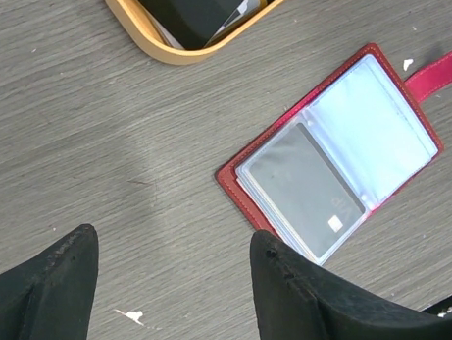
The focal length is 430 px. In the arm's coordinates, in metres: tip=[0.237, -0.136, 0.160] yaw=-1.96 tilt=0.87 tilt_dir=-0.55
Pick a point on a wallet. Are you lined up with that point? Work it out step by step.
Wallet: pixel (348, 145)
Spot straight below the gripper: (134, 203)
Error right in the picture ≈ 0.155 m
Error up in the picture ≈ 0.042 m
Picture right, in the arm's axes = (cos(yaw), sin(yaw)) = (cos(-1.96), sin(-1.96)) = (-0.379, -0.925)
Picture up, in the arm's axes = (-sin(yaw), cos(yaw)) = (0.925, -0.379)
Move = error right × picture right + error up × picture up = 0.155 × (-0.379, -0.925) + 0.042 × (0.925, -0.379) = (-0.020, -0.159) m
New position = tip + move = (0.237, -0.136) + (-0.020, -0.159) = (0.217, -0.295) m
Distance to move = √((-0.020)² + (-0.159)²) = 0.160 m
Lined up (within 0.02 m)? 0.160 ≥ 0.02, so no
